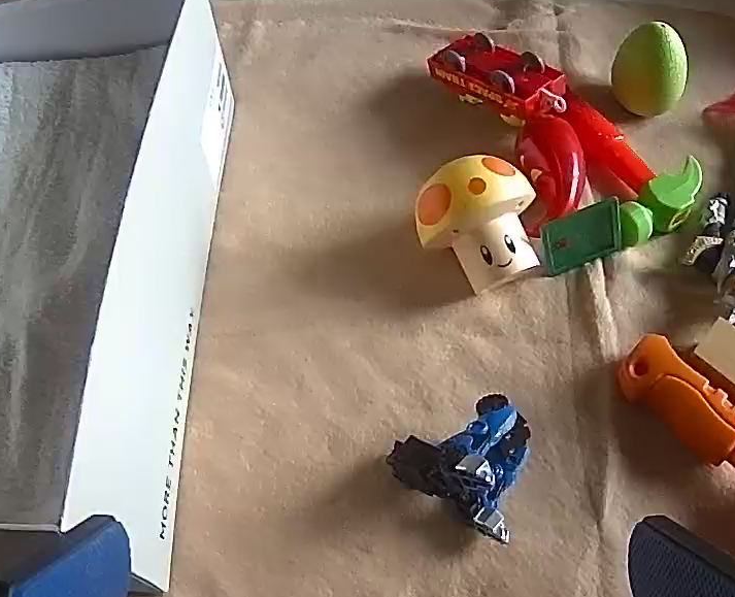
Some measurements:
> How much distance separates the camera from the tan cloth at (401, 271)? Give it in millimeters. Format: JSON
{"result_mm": 430}
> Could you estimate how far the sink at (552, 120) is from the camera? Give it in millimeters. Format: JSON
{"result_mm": null}
